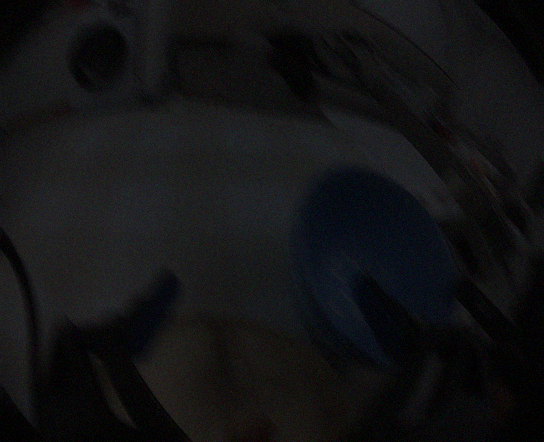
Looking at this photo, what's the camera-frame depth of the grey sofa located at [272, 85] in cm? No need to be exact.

144 cm

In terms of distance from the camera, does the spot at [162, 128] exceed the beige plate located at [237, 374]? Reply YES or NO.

YES

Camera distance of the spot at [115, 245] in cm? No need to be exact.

20 cm

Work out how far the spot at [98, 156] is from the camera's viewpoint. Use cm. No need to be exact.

28 cm

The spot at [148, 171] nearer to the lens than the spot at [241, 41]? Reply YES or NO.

YES

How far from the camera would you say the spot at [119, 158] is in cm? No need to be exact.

29 cm

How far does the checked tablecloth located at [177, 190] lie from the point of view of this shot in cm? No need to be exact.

28 cm

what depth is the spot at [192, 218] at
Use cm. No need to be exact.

26 cm

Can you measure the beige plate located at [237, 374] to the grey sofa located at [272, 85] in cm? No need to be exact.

176 cm

